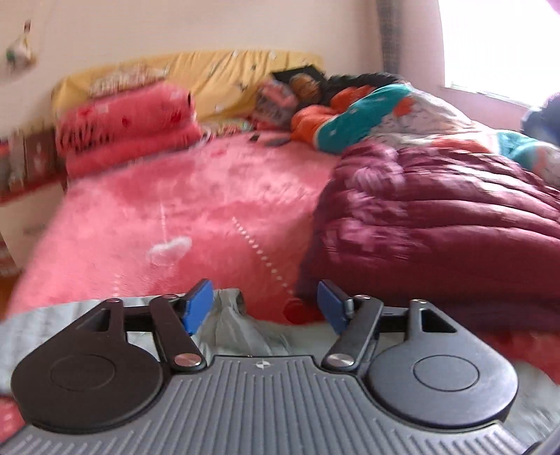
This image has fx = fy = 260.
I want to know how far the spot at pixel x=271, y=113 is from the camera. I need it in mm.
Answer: 1506
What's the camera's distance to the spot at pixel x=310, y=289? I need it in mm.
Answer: 357
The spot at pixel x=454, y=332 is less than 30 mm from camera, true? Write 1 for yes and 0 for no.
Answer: 0
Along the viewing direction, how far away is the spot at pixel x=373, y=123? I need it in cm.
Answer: 84.1
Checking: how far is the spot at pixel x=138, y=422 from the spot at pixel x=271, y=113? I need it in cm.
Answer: 169.6
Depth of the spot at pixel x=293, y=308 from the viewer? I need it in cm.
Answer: 35.9
